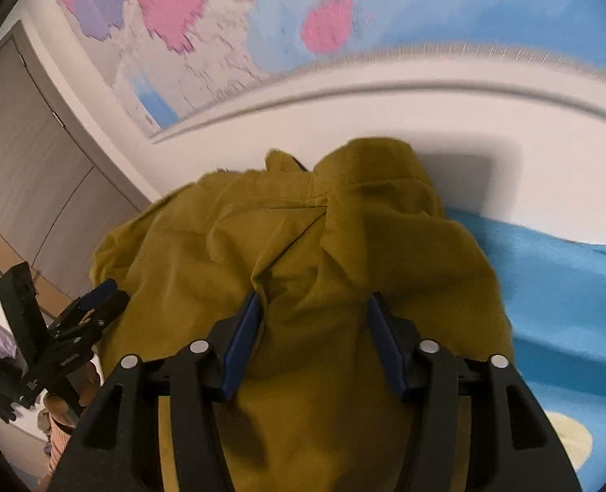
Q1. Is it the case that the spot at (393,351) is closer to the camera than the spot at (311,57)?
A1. yes

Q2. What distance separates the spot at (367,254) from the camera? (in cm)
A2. That's 10.8 centimeters.

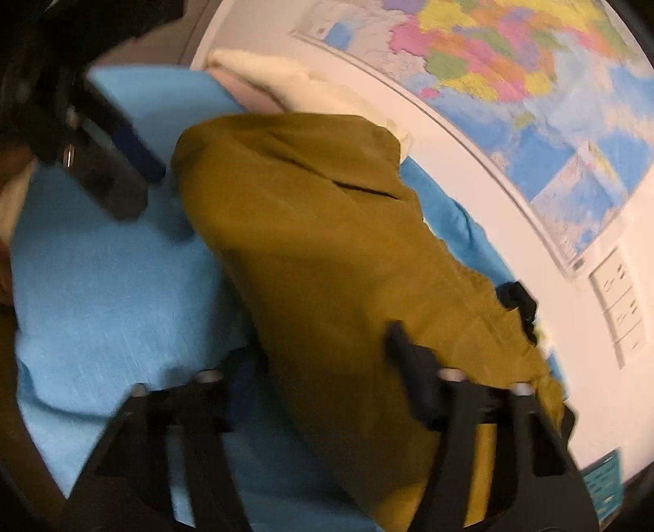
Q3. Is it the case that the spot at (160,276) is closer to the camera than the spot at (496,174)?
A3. yes

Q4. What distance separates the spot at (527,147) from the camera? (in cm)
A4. That's 29.6 centimeters.

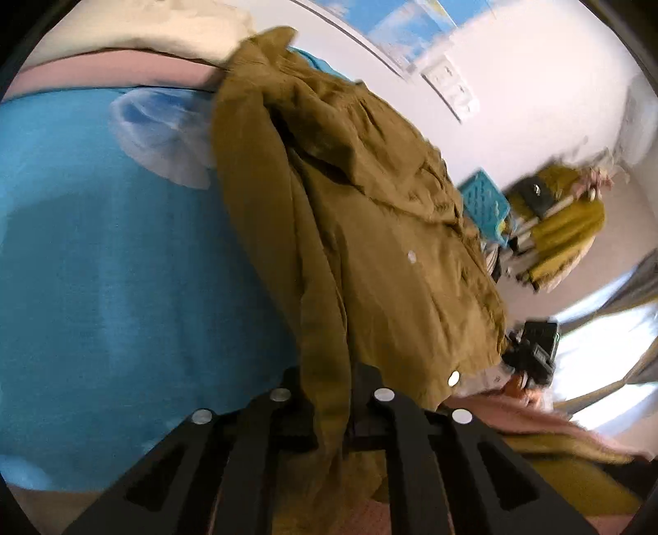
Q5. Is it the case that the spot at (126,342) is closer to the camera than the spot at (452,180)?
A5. yes

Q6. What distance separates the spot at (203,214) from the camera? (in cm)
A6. That's 13.3 centimeters.

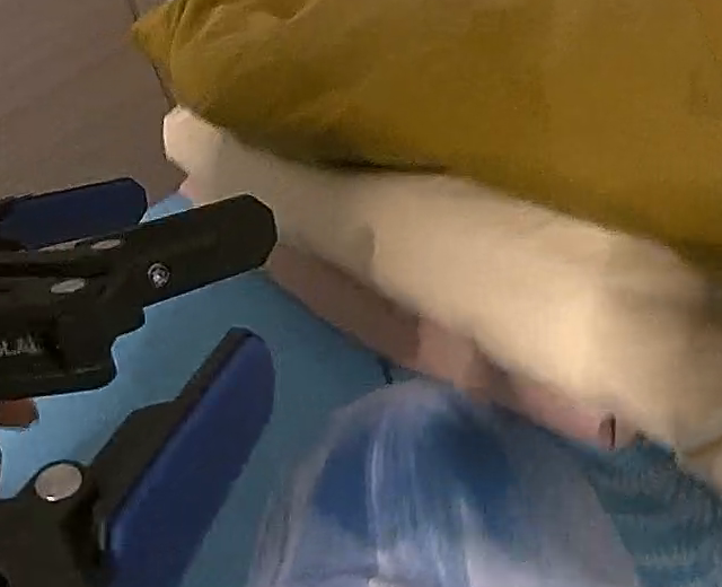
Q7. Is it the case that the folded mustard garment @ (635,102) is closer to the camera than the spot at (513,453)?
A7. yes

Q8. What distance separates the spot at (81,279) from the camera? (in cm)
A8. That's 14.4 centimeters.

